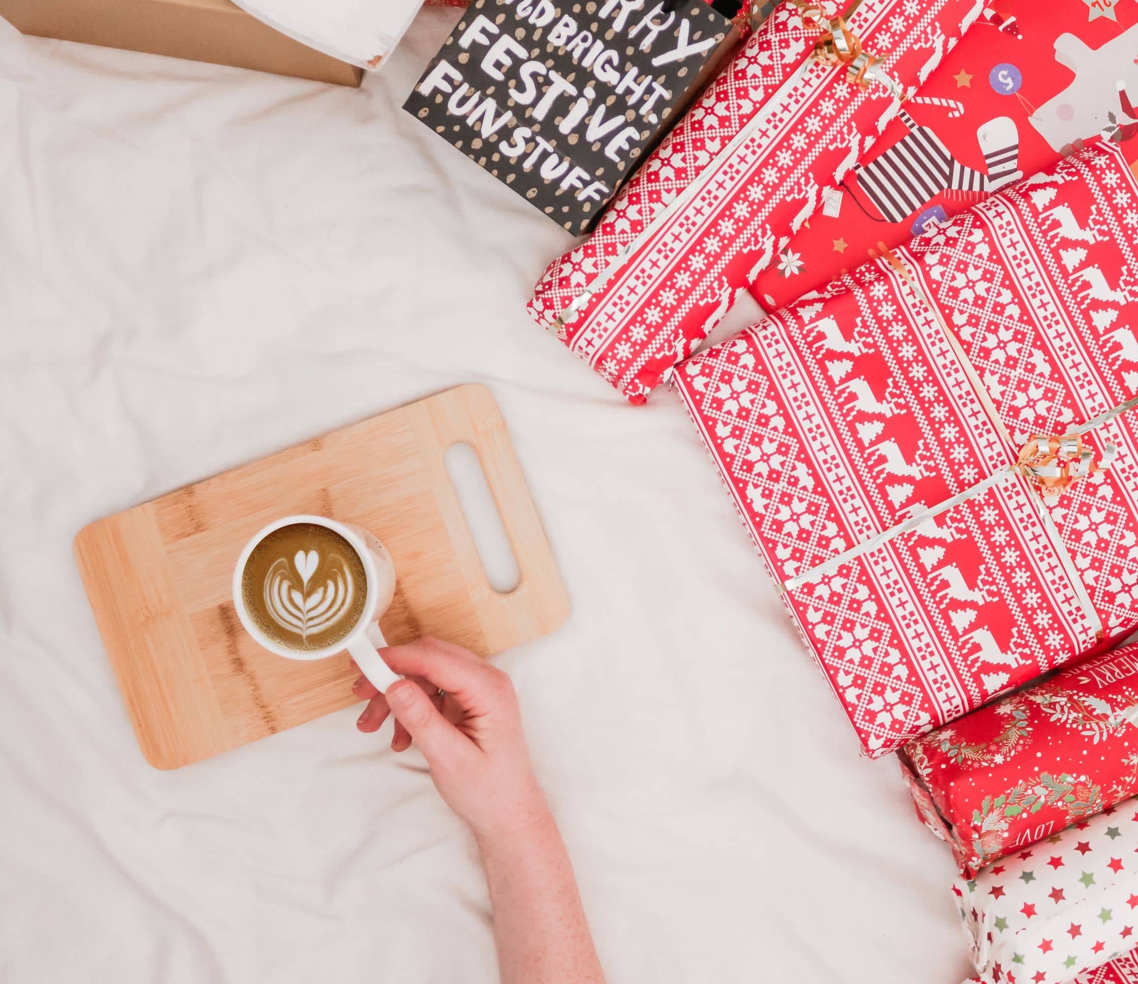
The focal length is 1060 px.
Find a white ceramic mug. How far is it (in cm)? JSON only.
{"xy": [372, 604], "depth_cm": 60.5}
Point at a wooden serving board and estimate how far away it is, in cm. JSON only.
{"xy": [338, 481], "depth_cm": 71.2}
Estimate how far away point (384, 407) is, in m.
0.739
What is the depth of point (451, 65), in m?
0.666
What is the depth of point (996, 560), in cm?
67.6
